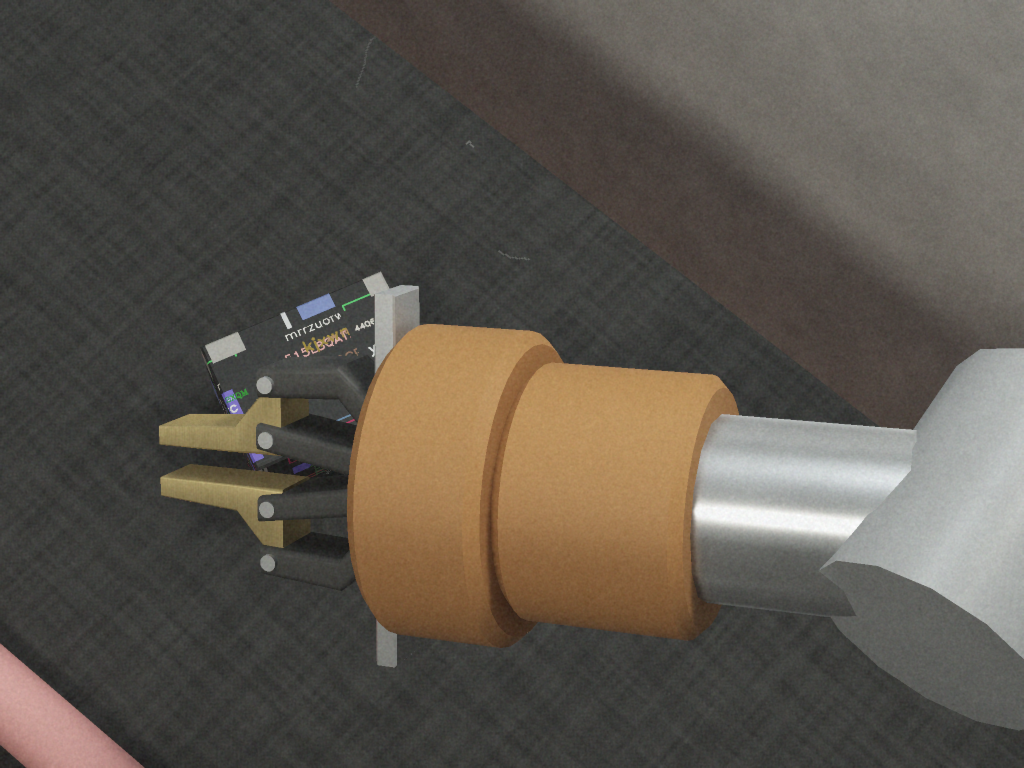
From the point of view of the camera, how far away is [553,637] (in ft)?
2.162

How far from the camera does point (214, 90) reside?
2.482 ft

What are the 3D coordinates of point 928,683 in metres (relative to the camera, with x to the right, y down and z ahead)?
(0.101, 0.073, 0.452)

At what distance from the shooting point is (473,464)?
1.476 feet

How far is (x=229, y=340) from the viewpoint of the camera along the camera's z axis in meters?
0.663

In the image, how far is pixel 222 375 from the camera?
657 mm

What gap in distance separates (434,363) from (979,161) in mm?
587

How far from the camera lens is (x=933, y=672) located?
445mm

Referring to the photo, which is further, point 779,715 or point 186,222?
point 186,222

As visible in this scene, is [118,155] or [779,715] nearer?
[779,715]

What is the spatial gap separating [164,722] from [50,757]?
0.044 m

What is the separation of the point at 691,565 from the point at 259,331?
0.259m

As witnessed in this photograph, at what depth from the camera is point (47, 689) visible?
0.630 m

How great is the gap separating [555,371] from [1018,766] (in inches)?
10.64

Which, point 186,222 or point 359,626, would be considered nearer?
point 359,626

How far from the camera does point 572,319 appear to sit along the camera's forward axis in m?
0.713

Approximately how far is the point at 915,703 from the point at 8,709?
310mm

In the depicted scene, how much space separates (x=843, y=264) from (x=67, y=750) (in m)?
0.673

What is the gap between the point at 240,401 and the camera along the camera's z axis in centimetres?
65.3

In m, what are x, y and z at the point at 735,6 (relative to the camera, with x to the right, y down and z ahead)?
(0.125, -0.210, 1.038)

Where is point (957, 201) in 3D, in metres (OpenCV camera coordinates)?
(0.244, -0.100, 1.019)
